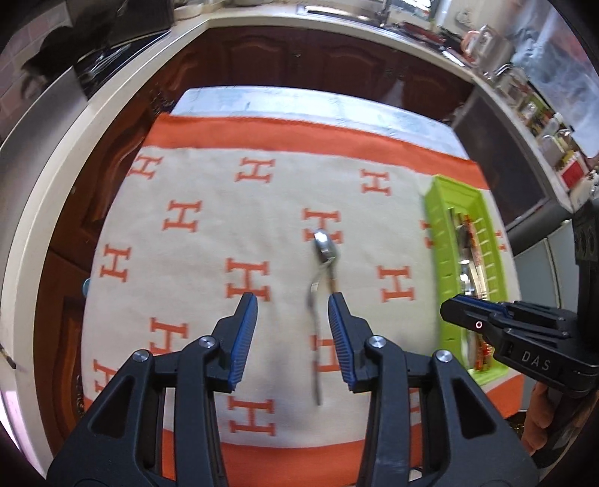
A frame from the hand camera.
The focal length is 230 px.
Query: What's the range from the camera to point x=359, y=367? No need to be exact.
Result: Roughly 6 cm.
Query: Camera distance of point x=182, y=343? No need to be exact.
Result: Roughly 19 cm.
Query: From the camera's point of view, is point x=484, y=201 more than 20 cm away?
Result: Yes.
Query: How far off is point x=452, y=127 from whoever took this picture? No need to be exact.
Result: Roughly 77 cm.
Query: Let me know the depth of point x=420, y=181. No need to be exact.
Result: Roughly 33 cm.
Query: What's the distance to point x=309, y=266 from the camera position? No need to be exact.
Result: Roughly 25 cm.
Query: Give the depth of point x=105, y=300 relative to the camera. No need to be exact.
Result: Roughly 20 cm.
Query: Please compute the straight-line distance between point x=105, y=300 and point x=359, y=367. No need to be exact.
Result: Roughly 28 cm.
